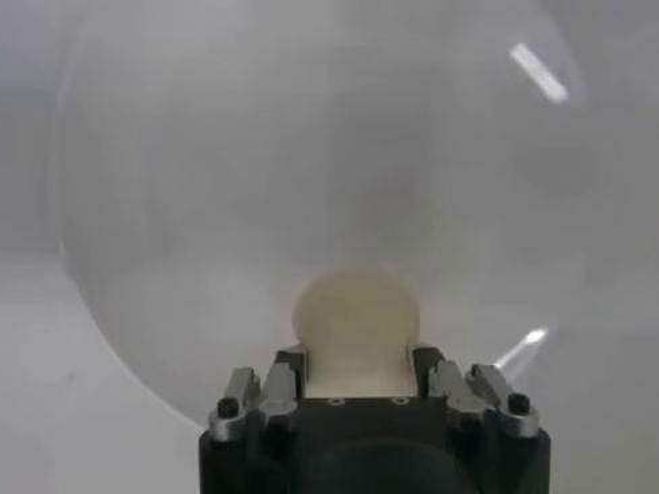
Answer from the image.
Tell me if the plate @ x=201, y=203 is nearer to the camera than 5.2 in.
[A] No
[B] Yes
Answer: A
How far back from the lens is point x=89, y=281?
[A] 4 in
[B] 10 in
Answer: B
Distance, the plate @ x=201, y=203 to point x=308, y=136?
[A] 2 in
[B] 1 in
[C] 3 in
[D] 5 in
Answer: C
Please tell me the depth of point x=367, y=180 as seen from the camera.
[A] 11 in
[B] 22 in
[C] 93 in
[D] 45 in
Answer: A
